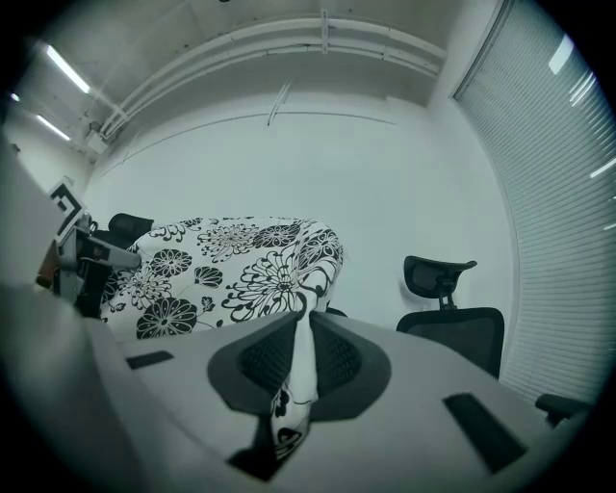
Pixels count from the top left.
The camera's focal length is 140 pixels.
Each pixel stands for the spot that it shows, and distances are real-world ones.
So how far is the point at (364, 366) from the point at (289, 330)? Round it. The distance from the point at (364, 366) to the point at (289, 330) is 2 in.
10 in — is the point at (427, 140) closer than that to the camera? nope
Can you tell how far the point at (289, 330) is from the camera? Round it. Along the camera's viewing axis, the point at (289, 330) is 4 in out.
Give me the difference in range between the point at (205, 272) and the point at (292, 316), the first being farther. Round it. The point at (205, 272) sits deeper in the scene than the point at (292, 316), by 3 in.
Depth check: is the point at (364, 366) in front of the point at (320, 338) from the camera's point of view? yep
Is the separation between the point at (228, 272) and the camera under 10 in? yep
